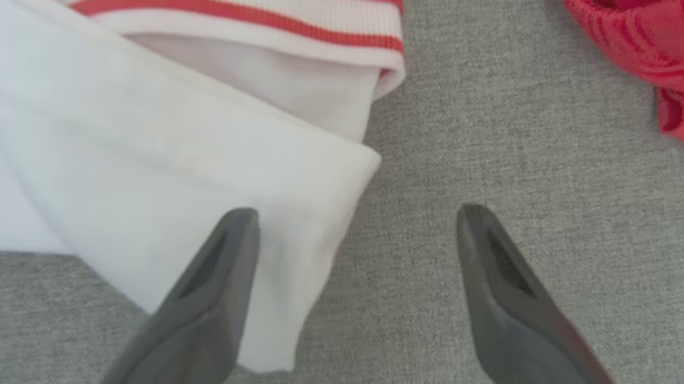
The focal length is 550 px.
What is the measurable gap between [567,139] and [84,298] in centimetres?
14.2

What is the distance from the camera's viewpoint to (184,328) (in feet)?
0.263

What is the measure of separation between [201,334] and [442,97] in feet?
0.322

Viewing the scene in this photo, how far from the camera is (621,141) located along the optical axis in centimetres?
15.2

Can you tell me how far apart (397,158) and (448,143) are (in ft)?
0.050

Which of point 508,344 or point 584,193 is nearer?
point 508,344

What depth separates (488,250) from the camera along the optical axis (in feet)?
0.314

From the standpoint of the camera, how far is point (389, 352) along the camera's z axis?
153 millimetres

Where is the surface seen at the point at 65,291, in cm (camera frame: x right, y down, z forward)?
(-7.5, 2.7, 14.9)

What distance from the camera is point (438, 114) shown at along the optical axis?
151mm

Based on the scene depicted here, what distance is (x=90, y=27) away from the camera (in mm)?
112

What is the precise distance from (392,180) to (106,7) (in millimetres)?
80

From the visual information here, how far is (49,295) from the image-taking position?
14.9 centimetres

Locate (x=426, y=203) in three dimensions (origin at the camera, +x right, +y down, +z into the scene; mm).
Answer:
(24, 3, 151)

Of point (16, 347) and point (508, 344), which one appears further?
point (16, 347)

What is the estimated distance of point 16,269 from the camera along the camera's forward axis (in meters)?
0.149

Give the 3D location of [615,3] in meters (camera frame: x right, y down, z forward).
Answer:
(0.071, -0.049, 0.137)

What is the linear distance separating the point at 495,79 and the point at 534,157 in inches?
0.98

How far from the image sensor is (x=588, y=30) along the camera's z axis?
0.134 m

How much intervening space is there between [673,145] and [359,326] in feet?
0.348
